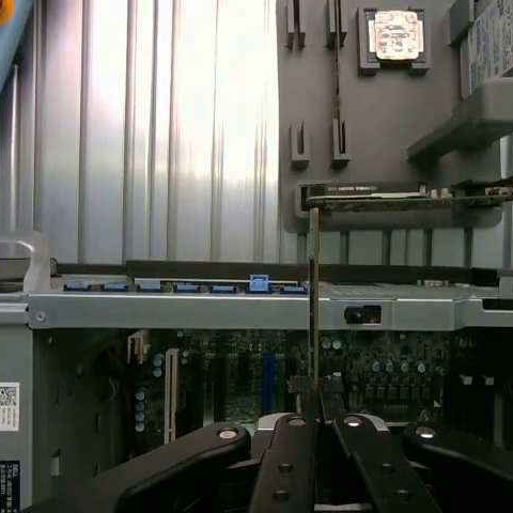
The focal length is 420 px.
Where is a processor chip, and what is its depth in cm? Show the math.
Pixel: (398, 27)
Endpoints: (375, 35), (421, 35)
Size in the image = 421 - 375 = 46 px
Real size ≈ 4.2 cm
Depth = focal length × real size / size in the image = 420 × 4.2 / 46 = 38.3 cm
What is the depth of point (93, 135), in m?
0.377
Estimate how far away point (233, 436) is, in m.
0.100
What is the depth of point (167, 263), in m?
0.366
